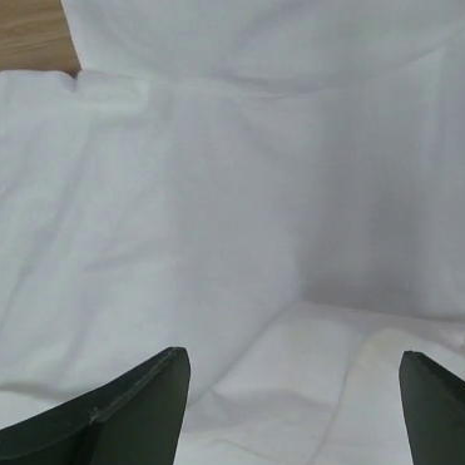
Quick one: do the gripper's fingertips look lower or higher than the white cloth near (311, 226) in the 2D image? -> lower
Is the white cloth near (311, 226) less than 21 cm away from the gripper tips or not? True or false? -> true
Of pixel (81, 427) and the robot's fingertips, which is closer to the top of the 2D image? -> the robot's fingertips
